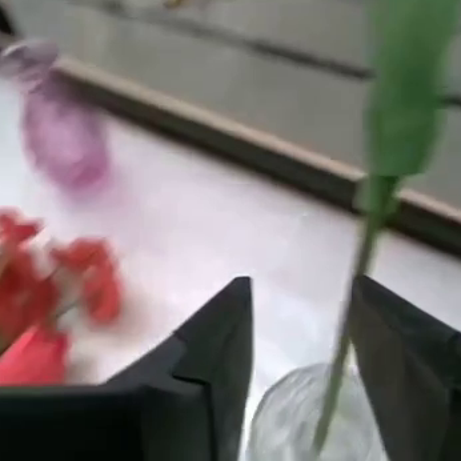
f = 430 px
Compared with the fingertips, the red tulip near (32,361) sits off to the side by 13.8 centimetres to the left.
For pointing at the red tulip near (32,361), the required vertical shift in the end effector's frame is down.
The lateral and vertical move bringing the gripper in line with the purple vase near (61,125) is 15.8 centimetres to the left and 1.2 centimetres up.
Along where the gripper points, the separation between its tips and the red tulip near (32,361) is 9.9 centimetres.
